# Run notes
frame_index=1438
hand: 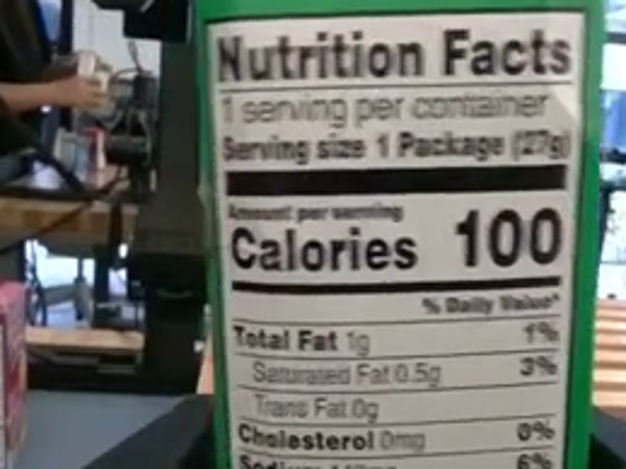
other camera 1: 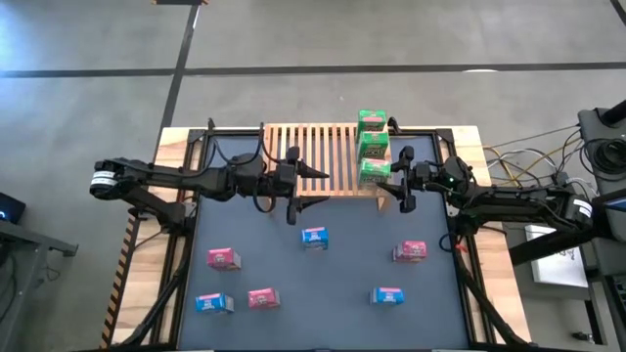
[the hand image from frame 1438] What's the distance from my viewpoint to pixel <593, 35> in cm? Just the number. 7.4
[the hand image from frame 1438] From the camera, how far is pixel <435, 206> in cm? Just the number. 7.6
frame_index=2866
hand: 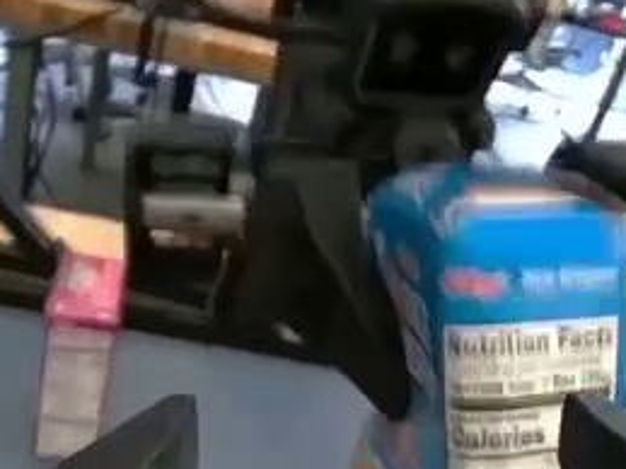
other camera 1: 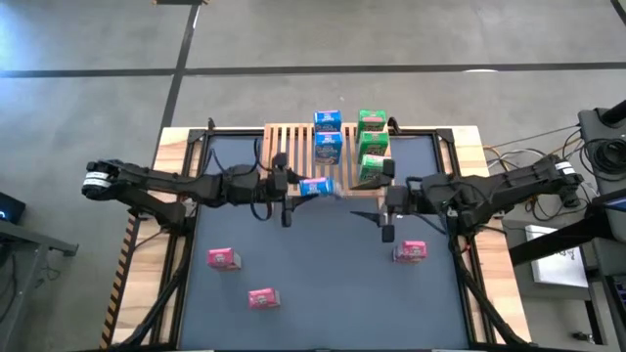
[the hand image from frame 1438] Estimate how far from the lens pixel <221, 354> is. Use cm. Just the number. 8.1
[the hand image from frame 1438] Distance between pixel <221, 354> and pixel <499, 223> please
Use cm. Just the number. 3.1
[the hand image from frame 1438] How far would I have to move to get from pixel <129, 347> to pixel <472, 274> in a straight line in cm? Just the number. 71.8
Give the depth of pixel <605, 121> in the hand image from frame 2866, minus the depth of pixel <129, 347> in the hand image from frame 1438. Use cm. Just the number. 364.3
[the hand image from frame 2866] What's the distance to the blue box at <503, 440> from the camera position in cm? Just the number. 15.7
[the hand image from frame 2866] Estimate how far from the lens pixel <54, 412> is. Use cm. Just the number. 49.7
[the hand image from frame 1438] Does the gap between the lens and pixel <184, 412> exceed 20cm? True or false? False.
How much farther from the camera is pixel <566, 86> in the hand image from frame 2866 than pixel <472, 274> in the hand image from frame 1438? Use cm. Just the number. 431.2
